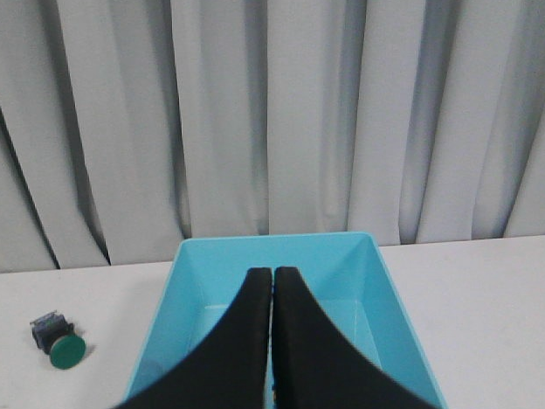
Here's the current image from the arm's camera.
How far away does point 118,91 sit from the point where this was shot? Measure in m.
0.527 metres or so.
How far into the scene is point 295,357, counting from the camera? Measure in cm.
Around 7.2 centimetres.
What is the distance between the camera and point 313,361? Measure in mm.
Around 70 millimetres.
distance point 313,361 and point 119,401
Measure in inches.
Approximately 18.1 inches.
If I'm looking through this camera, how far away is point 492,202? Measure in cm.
Estimated at 67.6 centimetres.
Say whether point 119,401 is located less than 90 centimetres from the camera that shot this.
yes
